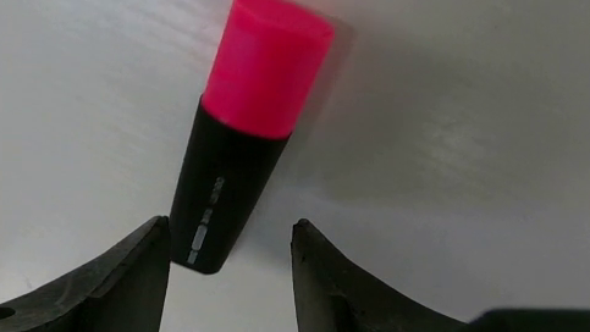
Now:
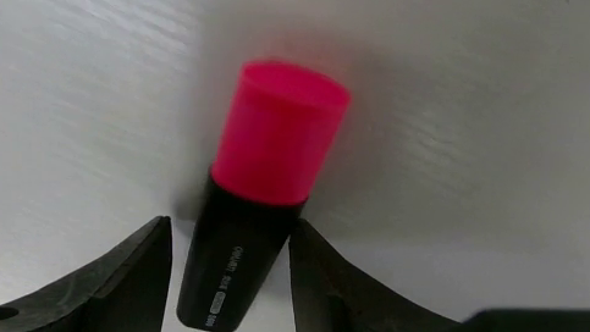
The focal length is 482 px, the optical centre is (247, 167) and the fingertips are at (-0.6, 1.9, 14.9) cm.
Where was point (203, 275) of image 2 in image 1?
[188, 208]
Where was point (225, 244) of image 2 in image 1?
[210, 176]
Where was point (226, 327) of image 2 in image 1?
[210, 267]
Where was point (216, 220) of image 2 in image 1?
[204, 150]
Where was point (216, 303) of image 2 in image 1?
[198, 238]
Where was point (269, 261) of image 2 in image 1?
[253, 198]
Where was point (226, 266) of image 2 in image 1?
[209, 198]
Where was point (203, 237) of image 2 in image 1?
[191, 168]
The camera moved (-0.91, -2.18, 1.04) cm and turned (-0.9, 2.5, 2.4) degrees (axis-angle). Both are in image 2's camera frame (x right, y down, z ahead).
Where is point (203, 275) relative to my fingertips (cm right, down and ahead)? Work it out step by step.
Match in image 1: (188, 208)
Lens distortion: small
With the camera's turn undone = (188, 208) rotated by (0.9, -2.5, -2.4) degrees = (168, 204)
Disparity in y = 204 − 275 = -71 px
Pixels from centre = 204 − 167 = 37 px
Depth = (focal length × move down − pixels from centre × move ahead) ÷ disparity = (482 × (-2.18) − 37 × 1.04) ÷ (-71) = (-1050.76 − 38.48) ÷ (-71) = -1089.24 ÷ (-71) = 15.3 cm
Right of the camera = (x − centre x) × depth ÷ focal length = (203 − 247) × 15.3 ÷ 482 = -1.4 cm
Down from the camera = (y − centre y) × depth ÷ focal length = (275 − 167) × 15.3 ÷ 482 = 3.4 cm
Offset = (right, down, depth) − fingertips = (-1.4, 3.4, 15.3) − (-0.6, 1.9, 14.9) = (-0.8, 1.5, 0.4) cm
Between the fingers? maybe
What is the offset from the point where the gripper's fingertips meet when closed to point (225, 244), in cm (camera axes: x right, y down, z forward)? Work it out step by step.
Match in image 1: (210, 176)
Lens distortion: small
With the camera's turn undone = (210, 176) rotated by (0.9, -2.5, -2.4) degrees = (189, 170)
Disparity in y = 170 − 244 = -74 px
Pixels from centre = 170 − 167 = 3 px
Depth = (focal length × move down − pixels from centre × move ahead) ÷ disparity = (482 × (-2.18) − 3 × 1.04) ÷ (-74) = (-1050.76 − 3.12) ÷ (-74) = -1053.88 ÷ (-74) = 14.2 cm
Right of the camera = (x − centre x) × depth ÷ focal length = (225 − 247) × 14.2 ÷ 482 = -0.6 cm
Down from the camera = (y − centre y) × depth ÷ focal length = (244 − 167) × 14.2 ÷ 482 = 2.3 cm
Offset = (right, down, depth) − fingertips = (-0.6, 2.3, 14.2) − (-0.6, 1.9, 14.9) = (0.0, 0.4, -0.7) cm
Between the fingers? yes
